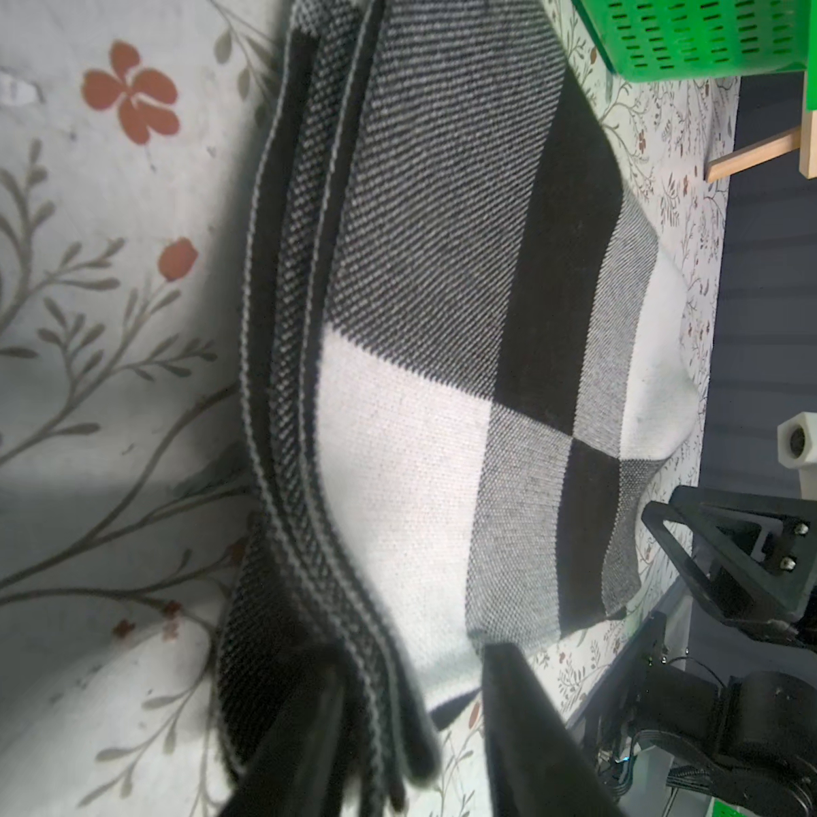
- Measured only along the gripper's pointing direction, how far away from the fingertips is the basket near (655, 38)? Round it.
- 0.20 metres
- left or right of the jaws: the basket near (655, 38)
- Right
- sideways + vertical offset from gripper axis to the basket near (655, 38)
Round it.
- Right: 0.11 metres, up: 0.14 metres
